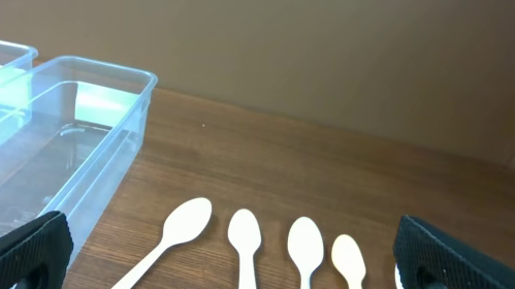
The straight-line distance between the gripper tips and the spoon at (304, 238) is 28 centimeters.
